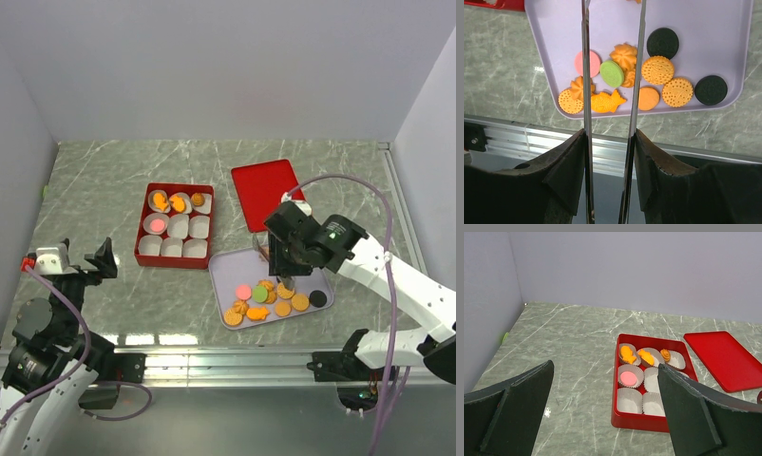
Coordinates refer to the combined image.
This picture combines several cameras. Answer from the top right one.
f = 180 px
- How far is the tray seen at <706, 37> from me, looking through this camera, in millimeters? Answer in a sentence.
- The tray seen at <706, 37> lies at roughly 260 mm from the camera.
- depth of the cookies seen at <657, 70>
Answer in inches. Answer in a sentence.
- In this image, the depth of the cookies seen at <657, 70> is roughly 10.6 in.
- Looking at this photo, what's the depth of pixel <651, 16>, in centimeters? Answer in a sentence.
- The camera is separated from pixel <651, 16> by 26.0 cm.
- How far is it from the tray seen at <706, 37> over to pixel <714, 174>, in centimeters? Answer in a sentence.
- A string stretched from the tray seen at <706, 37> to pixel <714, 174> would measure 27.8 cm.
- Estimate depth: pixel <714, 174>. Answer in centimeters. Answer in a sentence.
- The range from the camera to pixel <714, 174> is 3.3 cm.
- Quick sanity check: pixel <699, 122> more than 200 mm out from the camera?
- yes
